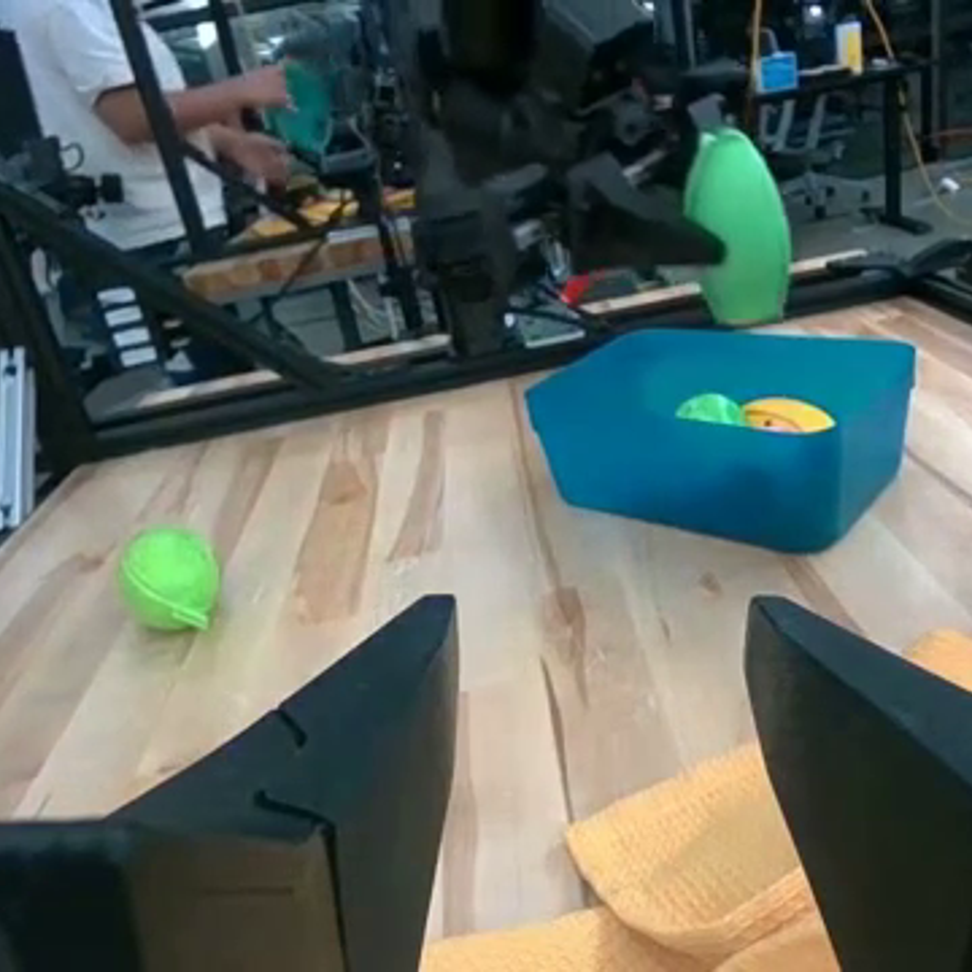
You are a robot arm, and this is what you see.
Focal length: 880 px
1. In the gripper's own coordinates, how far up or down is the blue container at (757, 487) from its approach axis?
The gripper should go 9.1 cm down.
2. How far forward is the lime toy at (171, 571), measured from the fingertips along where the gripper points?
31.6 cm forward.
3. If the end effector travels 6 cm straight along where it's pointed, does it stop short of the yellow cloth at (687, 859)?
yes
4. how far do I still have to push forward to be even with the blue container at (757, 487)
Around 29.2 cm to go.
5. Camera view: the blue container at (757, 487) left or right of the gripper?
That's right.
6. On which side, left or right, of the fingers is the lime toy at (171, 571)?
Left, no doubt.
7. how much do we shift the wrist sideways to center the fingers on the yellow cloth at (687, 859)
3.4 cm to the right or so.
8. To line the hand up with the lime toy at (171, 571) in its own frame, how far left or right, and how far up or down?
The gripper should go 20.4 cm to the left and 14.7 cm down.
